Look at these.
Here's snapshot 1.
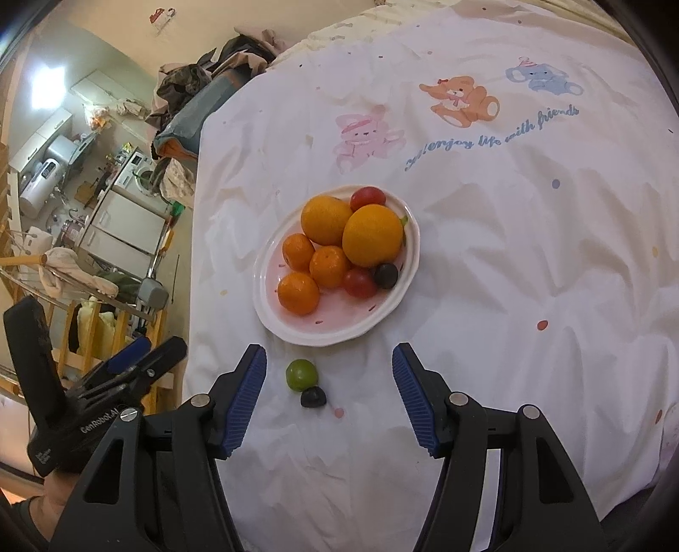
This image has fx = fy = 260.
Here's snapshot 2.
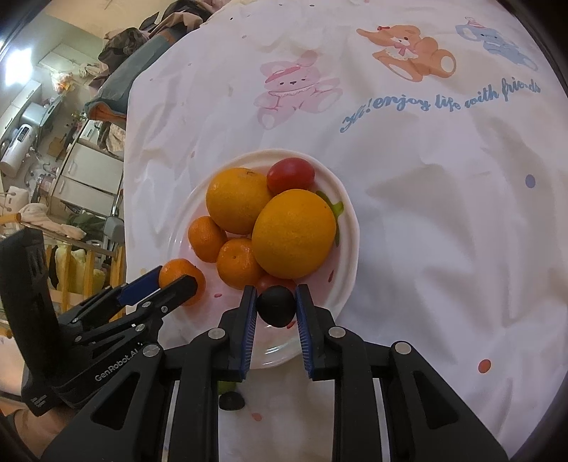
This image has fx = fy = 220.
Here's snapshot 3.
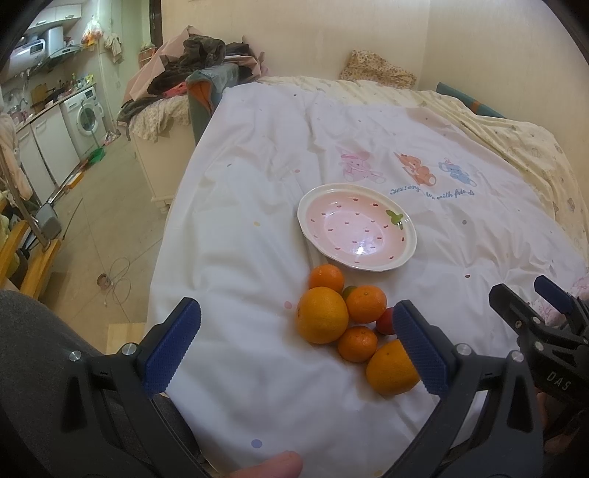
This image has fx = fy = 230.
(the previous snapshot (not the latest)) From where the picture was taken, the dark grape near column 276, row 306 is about 4 inches away.
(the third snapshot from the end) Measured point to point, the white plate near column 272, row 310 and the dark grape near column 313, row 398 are 4 inches apart.
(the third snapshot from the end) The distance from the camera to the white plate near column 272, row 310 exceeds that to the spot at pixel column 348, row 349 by 2 inches.
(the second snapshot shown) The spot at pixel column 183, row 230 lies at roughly 9 inches from the camera.
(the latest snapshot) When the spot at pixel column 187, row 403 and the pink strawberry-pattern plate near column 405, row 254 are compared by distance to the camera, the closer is the spot at pixel column 187, row 403.
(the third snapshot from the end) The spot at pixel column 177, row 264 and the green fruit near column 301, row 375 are 78 inches apart.
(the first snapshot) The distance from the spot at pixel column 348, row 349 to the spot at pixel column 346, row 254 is 4 inches.
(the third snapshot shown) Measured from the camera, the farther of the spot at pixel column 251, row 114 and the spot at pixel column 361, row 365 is the spot at pixel column 251, row 114.
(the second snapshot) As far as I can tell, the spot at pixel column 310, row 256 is 5 inches from the camera.
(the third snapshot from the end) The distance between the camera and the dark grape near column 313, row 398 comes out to 9 inches.
